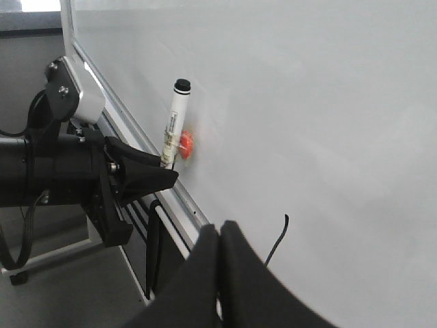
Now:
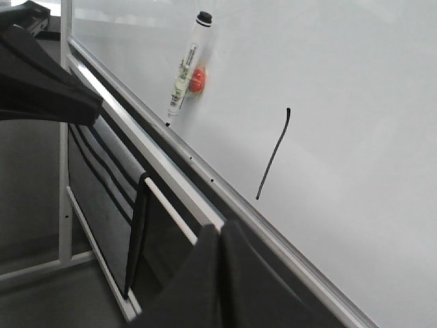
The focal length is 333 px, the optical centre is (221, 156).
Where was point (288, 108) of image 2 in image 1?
[286, 215]
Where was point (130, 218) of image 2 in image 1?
[145, 236]
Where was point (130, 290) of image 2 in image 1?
[151, 292]
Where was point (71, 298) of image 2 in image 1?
[103, 273]
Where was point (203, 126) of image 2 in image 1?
[205, 187]
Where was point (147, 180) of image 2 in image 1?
[157, 208]
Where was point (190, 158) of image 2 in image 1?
[193, 213]
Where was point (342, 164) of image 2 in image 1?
[342, 294]
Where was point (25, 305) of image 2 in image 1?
[62, 281]
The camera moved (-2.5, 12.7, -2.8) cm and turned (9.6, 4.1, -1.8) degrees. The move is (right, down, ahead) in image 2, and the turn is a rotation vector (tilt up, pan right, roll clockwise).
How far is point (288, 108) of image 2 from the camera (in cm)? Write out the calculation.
Same point in image 1: (286, 215)
Lens distortion: small
Corrected for the turn = (286, 215) rotated by (-9.6, -4.1, 1.8) degrees = (261, 276)
Shift in y = 276 - 108 = 168 px
Pixels from centre = 276 - 156 = 120 px
Depth = (focal length · move down - pixels from centre · move ahead) / shift = (333 · 12.7 - 120 · (-2.8)) / 168 = (4229.1 - (-336)) / 168 = 4565.1 / 168 = 27.2 cm
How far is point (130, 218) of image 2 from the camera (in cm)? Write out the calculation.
Same point in image 1: (145, 236)
Lens distortion: small
Corrected for the turn = (145, 236) rotated by (-9.6, -4.1, 1.8) degrees = (111, 297)
Shift in y = 297 - 218 = 79 px
Pixels from centre = 297 - 156 = 141 px
Depth = (focal length · move down - pixels from centre · move ahead) / shift = (333 · 12.7 - 141 · (-2.8)) / 79 = (4229.1 - (-394.8)) / 79 = 4623.9 / 79 = 58.5 cm
